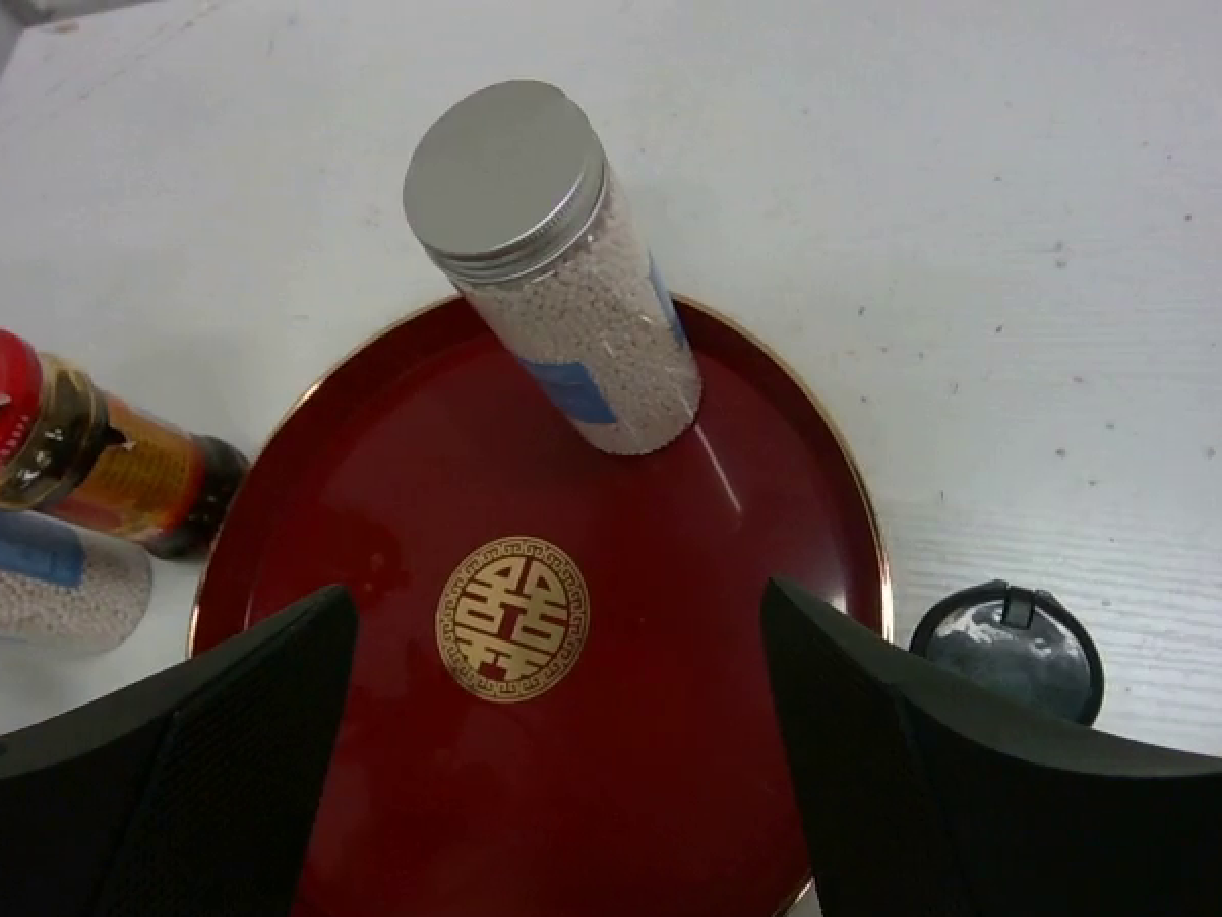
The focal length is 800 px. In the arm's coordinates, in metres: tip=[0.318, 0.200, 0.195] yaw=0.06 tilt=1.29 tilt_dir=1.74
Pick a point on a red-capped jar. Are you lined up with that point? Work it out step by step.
Red-capped jar: pixel (25, 436)
Spot straight below the gripper: (730, 711)
Gap right in the image ~ -0.229 m
Gap up in the image ~ 0.096 m
Image right, in the arm's axes = (cos(yaw), sin(yaw)) = (cos(0.06), sin(0.06)) = (0.998, 0.060)
Image up, in the arm's axes = (-sin(yaw), cos(yaw)) = (-0.060, 0.998)
Move = gap right * image right + gap up * image up = -0.229 * (0.998, 0.060) + 0.096 * (-0.060, 0.998) = (-0.234, 0.082) m
Goal = tip + move = (0.318, 0.200) + (-0.234, 0.082) = (0.084, 0.282) m
Length of the move = sqrt((-0.234)**2 + 0.082**2) = 0.248 m
Lined up (within 0.02 m)? 0.248 >= 0.02, so no
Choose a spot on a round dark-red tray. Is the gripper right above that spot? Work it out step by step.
Round dark-red tray: pixel (586, 814)
Spot straight below the gripper: (730, 711)
Gap right in the image ~ -0.058 m
Gap up in the image ~ -0.035 m
Image right, in the arm's axes = (cos(yaw), sin(yaw)) = (cos(0.06), sin(0.06)) = (0.998, 0.060)
Image up, in the arm's axes = (-sin(yaw), cos(yaw)) = (-0.060, 0.998)
Move = gap right * image right + gap up * image up = -0.058 * (0.998, 0.060) + (-0.035) * (-0.060, 0.998) = (-0.056, -0.038) m
Goal = tip + move = (0.318, 0.200) + (-0.056, -0.038) = (0.262, 0.162) m
Length of the move = sqrt((-0.056)**2 + (-0.038)**2) = 0.068 m
Lined up (within 0.02 m)? 0.068 >= 0.02, so no
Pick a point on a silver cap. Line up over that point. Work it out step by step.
Silver cap: pixel (505, 184)
Spot straight below the gripper: (730, 711)
Gap right in the image ~ -0.021 m
Gap up in the image ~ 0.120 m
Image right, in the arm's axes = (cos(yaw), sin(yaw)) = (cos(0.06), sin(0.06)) = (0.998, 0.060)
Image up, in the arm's axes = (-sin(yaw), cos(yaw)) = (-0.060, 0.998)
Move = gap right * image right + gap up * image up = -0.021 * (0.998, 0.060) + 0.120 * (-0.060, 0.998) = (-0.028, 0.118) m
Goal = tip + move = (0.318, 0.200) + (-0.028, 0.118) = (0.290, 0.318) m
Length of the move = sqrt((-0.028)**2 + 0.118**2) = 0.121 m
Lined up before moving (within 0.02 m)? 0.121 >= 0.02, so no
